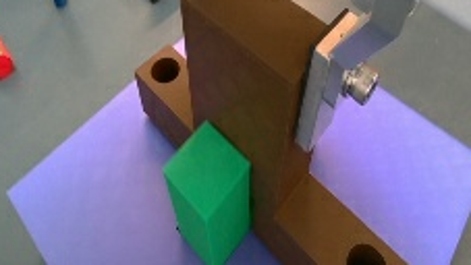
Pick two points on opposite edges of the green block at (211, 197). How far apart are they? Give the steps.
Actual span ≈ 5.9 cm
Opposite edges: (172, 158), (246, 232)
Span in pixels = √((246 - 172)² + (232 - 158)²) = 105 px
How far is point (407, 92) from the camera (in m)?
0.321
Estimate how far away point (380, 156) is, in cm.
22.3
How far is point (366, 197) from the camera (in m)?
0.208
